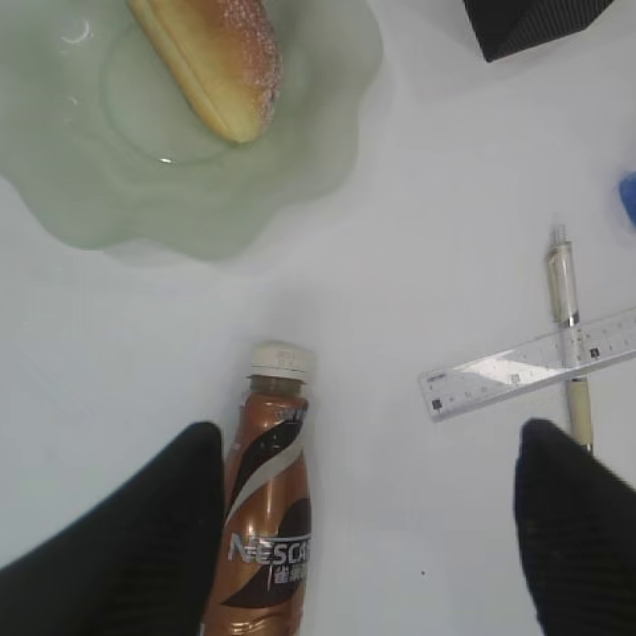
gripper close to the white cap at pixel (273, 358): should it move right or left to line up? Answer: left
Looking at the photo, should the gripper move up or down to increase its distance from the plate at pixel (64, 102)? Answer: down
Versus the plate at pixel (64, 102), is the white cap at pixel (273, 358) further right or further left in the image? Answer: right
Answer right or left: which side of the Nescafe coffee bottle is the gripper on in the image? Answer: right
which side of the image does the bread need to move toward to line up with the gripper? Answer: right
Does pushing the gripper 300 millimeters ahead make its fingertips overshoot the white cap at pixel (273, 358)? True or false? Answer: true
